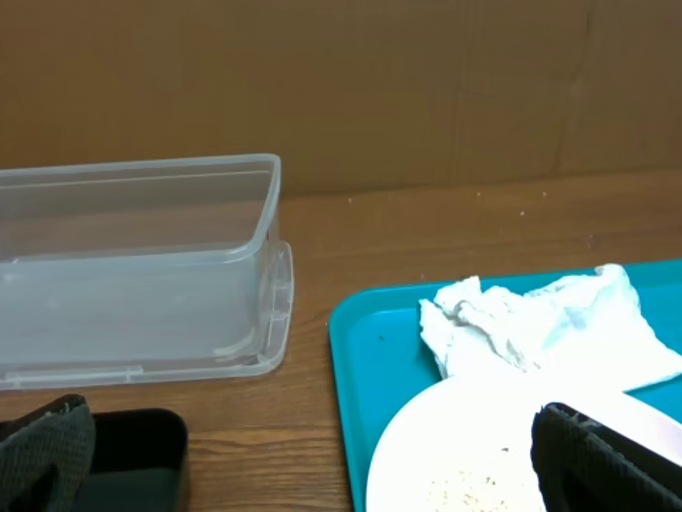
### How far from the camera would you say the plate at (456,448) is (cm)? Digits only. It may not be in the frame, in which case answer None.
26

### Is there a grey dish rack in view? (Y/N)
N

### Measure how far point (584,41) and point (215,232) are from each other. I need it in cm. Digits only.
47

